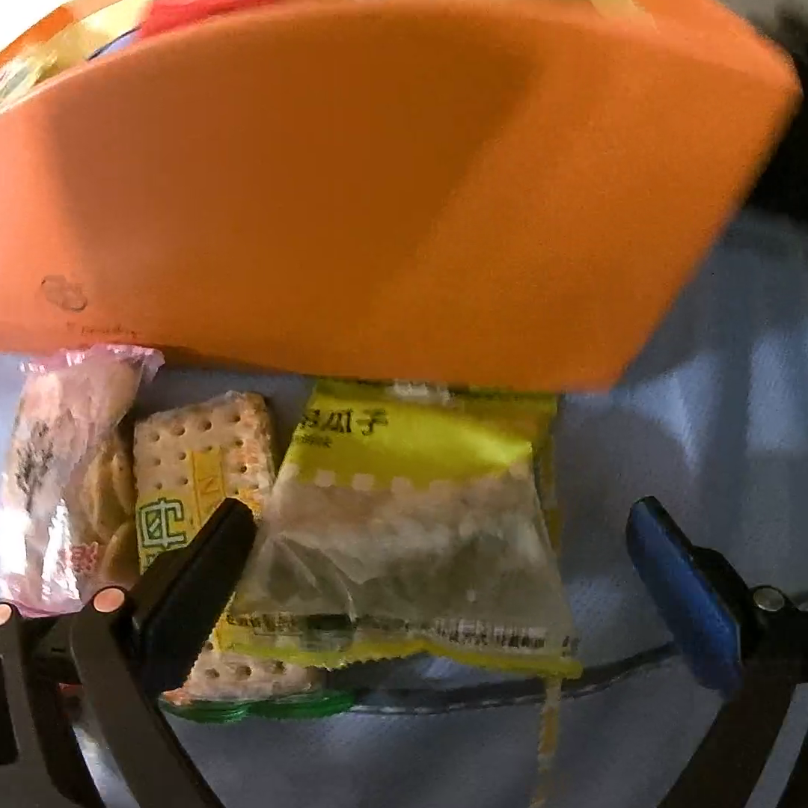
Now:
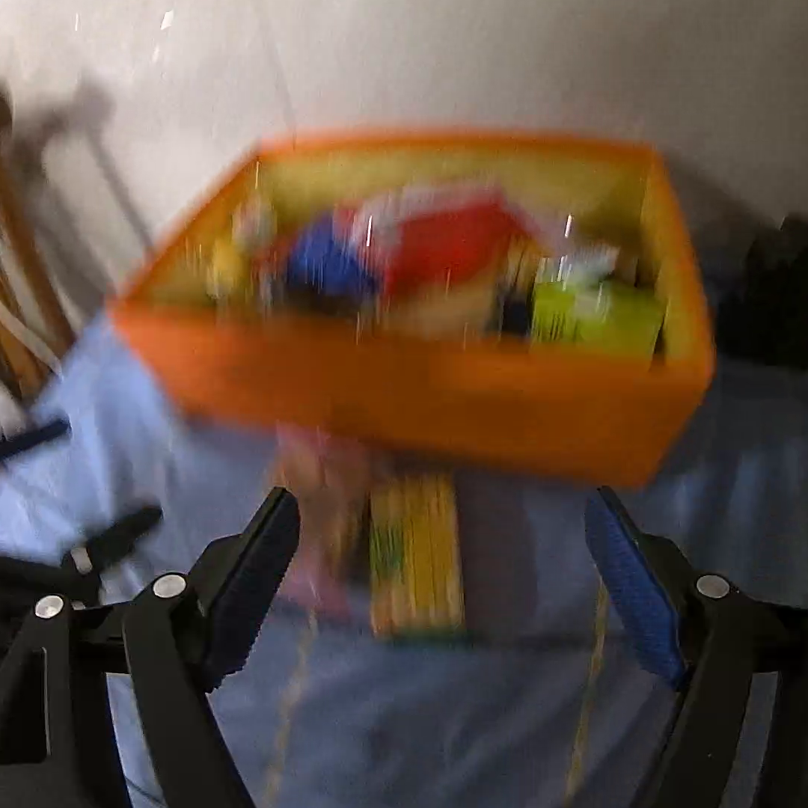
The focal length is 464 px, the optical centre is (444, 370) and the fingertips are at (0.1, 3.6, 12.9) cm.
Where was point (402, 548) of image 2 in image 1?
[183, 529]
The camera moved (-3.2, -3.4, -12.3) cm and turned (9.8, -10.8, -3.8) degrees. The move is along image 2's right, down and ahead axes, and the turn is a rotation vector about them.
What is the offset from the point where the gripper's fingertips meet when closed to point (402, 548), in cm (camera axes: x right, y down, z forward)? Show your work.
Same point in image 1: (183, 529)
Lens distortion: too large to triangulate
Depth by eye: about 24.4 cm
Right of the camera: about -2.3 cm
Down from the camera: about 9.9 cm
From the fingertips = (right, down, depth) - fingertips = (-2.3, 9.9, 24.4) - (0.1, 3.6, 12.9) = (-2.4, 6.3, 11.5) cm
Between the fingers? no
